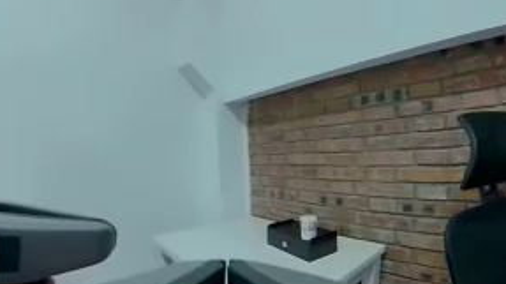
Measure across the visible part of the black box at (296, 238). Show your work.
Physical span: about 25.4 cm
Opposite edges: (269, 230), (335, 251)
Span in the image = sqrt((335 - 269)^2 + (251 - 230)^2) = 69 px
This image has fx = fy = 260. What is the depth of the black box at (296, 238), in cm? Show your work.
Depth = focal length * physical span / span in the image = 260 * 25.4 / 69 = 95.7 cm
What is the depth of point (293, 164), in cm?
128.1
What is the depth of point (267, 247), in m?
0.976
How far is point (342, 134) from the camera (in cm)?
107.0
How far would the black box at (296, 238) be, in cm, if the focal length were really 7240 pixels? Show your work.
Depth = focal length * physical span / span in the image = 7240 * 25.4 / 69 = 2665.2 cm
